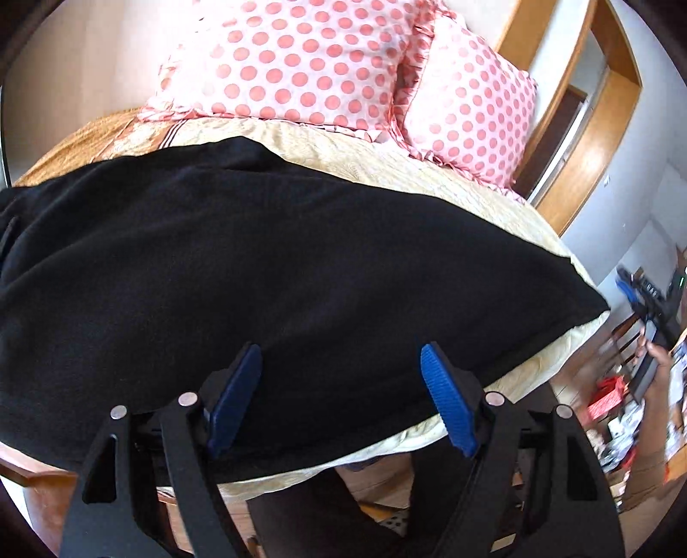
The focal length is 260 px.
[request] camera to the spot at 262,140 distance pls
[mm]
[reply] 299mm
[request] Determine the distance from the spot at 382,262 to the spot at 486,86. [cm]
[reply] 55.7cm
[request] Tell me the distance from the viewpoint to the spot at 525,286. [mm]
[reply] 244mm
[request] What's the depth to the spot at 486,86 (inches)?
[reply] 16.0in
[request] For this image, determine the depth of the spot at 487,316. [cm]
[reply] 19.5cm
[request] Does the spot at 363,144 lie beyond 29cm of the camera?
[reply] Yes
